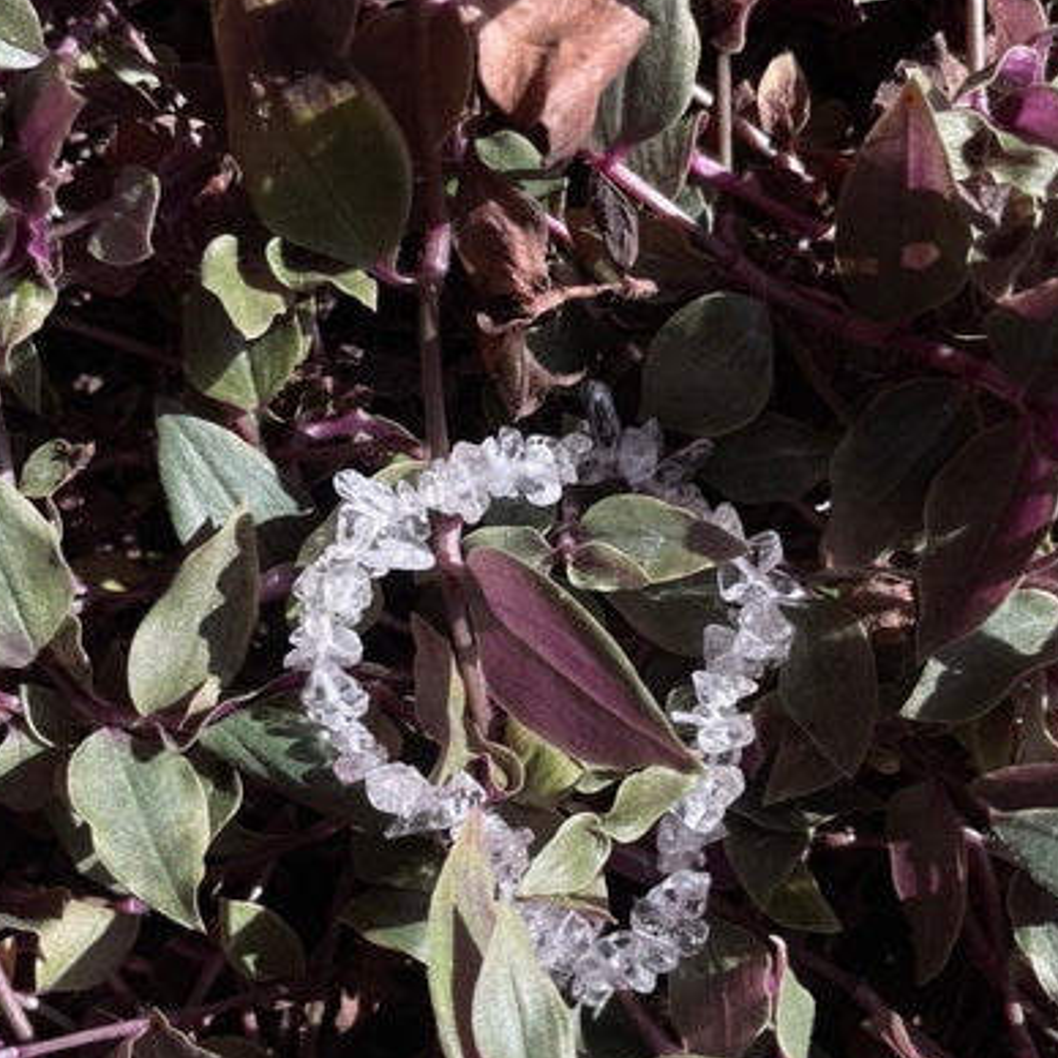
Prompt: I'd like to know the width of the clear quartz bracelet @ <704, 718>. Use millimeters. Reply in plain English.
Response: Something like 66 mm.

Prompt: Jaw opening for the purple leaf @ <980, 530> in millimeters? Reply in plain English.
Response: I'd estimate 15 mm.

